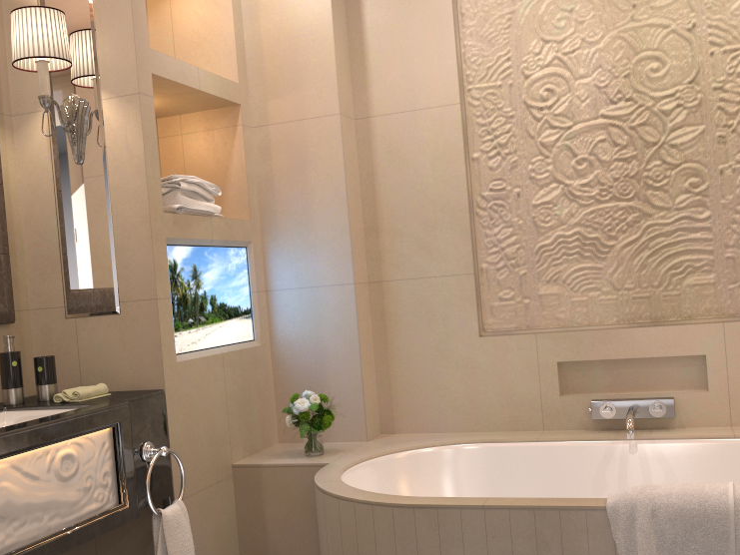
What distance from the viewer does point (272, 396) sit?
344 centimetres

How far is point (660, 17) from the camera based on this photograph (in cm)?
313

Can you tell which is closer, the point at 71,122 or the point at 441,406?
the point at 71,122

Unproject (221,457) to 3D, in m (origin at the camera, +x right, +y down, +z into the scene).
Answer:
(-0.51, 0.62, 3.03)

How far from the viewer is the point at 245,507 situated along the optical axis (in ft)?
10.1

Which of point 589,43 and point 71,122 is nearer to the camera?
point 71,122

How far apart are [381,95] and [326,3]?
1.31ft

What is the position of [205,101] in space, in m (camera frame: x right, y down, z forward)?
(-0.61, -0.65, 3.29)

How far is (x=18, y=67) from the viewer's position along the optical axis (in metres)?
2.72

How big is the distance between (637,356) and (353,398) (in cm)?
105

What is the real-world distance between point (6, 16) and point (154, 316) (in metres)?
1.12

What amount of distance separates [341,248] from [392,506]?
1.24 metres

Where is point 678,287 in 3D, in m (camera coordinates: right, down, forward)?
(1.08, 0.04, 3.12)

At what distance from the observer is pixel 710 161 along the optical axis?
308 cm

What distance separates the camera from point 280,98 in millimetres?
3424

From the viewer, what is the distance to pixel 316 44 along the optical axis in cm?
337

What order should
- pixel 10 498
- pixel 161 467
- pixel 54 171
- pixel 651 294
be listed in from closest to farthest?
pixel 10 498, pixel 161 467, pixel 54 171, pixel 651 294

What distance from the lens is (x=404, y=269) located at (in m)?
3.43

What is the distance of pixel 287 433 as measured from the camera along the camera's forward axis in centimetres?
344

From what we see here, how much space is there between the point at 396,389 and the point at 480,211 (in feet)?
2.50

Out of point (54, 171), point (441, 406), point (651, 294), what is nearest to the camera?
point (54, 171)

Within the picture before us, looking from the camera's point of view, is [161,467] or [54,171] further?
[54,171]

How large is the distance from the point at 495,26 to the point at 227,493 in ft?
6.42
